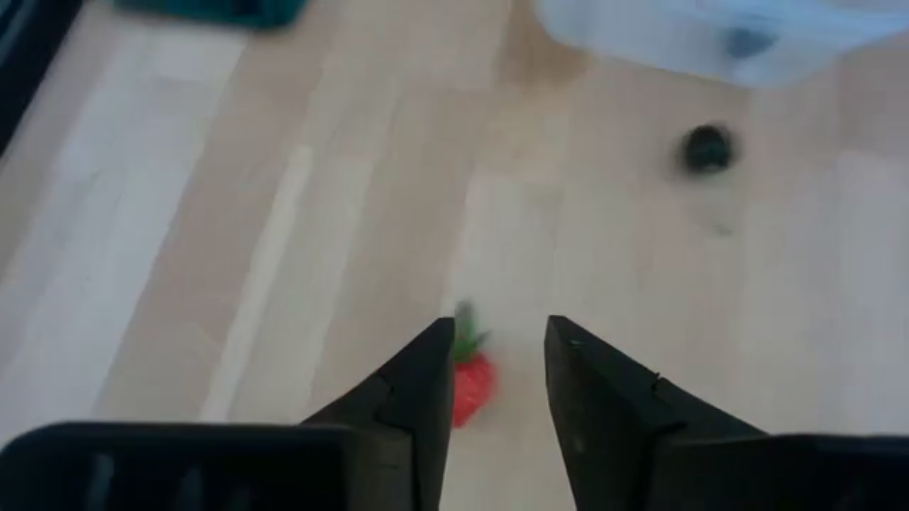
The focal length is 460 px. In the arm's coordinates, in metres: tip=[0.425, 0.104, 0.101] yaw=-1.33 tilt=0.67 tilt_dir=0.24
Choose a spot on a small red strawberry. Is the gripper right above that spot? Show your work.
Small red strawberry: at (473, 386)
Spot straight below the gripper: (484, 371)
Error right in the image ~ -0.004 m
Error up in the image ~ -0.006 m
Image right, in the arm's axes = (cos(yaw), sin(yaw)) = (cos(-1.33), sin(-1.33)) = (0.238, -0.971)
Image up, in the arm's axes = (-sin(yaw), cos(yaw)) = (0.971, 0.238)
Move = error right * image right + error up * image up = -0.004 * (0.238, -0.971) + (-0.006) * (0.971, 0.238) = (-0.007, 0.002) m
New position = tip + move = (0.425, 0.104) + (-0.007, 0.002) = (0.418, 0.106) m
Length of the move = sqrt((-0.007)**2 + 0.002**2) = 0.007 m
Lined up (within 0.02 m)? 0.007 < 0.02, so yes
